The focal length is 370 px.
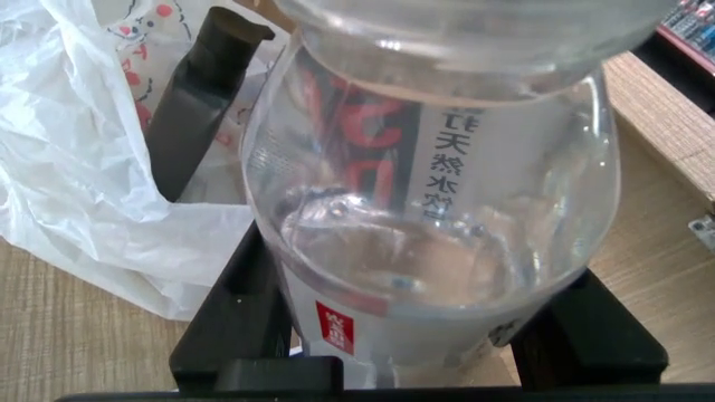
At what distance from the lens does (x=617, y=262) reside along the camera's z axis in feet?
0.944

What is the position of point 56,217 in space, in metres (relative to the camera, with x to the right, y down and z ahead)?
(-0.130, 0.009, 0.158)

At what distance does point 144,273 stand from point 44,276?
0.049 metres

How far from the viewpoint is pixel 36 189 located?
5.99 inches

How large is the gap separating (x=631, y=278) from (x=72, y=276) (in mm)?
370

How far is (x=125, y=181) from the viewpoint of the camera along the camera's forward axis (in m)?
0.153

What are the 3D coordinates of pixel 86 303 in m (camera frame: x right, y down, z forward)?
(-0.130, 0.052, 0.176)

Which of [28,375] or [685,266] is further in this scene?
[685,266]

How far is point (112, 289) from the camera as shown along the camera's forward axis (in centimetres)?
18.4

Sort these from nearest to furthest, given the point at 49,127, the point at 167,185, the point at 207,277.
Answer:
the point at 49,127 → the point at 207,277 → the point at 167,185

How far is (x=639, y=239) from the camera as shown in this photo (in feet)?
0.867

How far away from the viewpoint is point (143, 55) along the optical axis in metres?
0.289

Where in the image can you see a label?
[444,156]

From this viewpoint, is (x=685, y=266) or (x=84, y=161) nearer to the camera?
(x=84, y=161)

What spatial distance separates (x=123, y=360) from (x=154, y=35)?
24.2 cm

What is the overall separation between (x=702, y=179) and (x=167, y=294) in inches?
11.12

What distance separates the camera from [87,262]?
176 millimetres

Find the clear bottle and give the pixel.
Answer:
(448, 257)

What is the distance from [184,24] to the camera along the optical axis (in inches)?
11.85
